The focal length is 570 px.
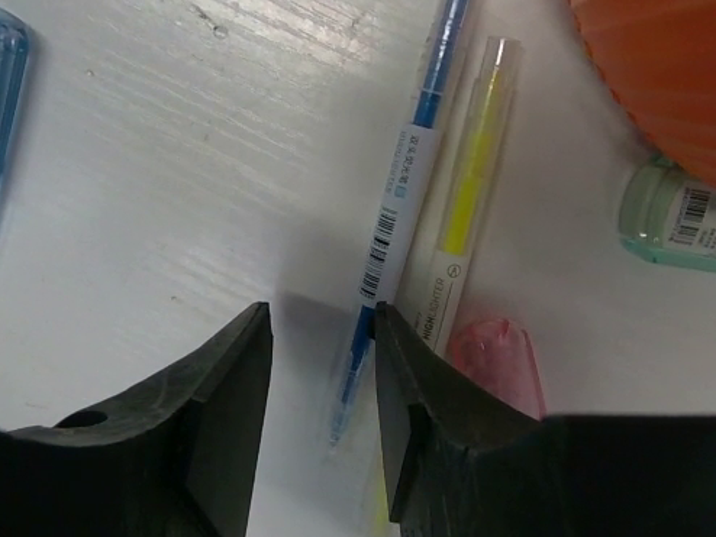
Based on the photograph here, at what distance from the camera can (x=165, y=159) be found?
0.149 m

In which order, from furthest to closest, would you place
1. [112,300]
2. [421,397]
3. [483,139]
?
[112,300] → [483,139] → [421,397]

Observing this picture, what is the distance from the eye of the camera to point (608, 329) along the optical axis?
155 mm

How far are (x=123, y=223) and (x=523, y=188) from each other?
108 millimetres

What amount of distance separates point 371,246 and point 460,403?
0.244 feet

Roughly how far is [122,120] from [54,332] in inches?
2.66

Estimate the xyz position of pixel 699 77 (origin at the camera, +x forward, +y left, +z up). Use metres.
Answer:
(0.075, -0.045, 0.026)

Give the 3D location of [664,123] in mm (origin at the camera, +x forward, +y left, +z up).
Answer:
(99, -54, 25)

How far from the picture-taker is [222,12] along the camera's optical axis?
0.449ft

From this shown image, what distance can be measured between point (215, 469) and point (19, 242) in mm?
111

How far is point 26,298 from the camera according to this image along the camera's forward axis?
0.164 metres

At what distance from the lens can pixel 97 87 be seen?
14.4 cm

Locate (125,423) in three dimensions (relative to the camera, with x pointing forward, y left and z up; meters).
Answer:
(0.072, 0.029, -0.020)

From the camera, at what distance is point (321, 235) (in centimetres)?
15.2

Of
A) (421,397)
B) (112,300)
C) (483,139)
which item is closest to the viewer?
(421,397)

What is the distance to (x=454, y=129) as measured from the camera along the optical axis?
0.140 meters

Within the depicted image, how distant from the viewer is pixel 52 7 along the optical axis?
13.9 centimetres

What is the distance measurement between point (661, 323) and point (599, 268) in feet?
0.077

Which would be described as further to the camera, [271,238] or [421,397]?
[271,238]

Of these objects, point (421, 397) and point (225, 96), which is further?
point (225, 96)

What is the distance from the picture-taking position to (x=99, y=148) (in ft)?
0.489

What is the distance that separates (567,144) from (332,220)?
6.2 cm
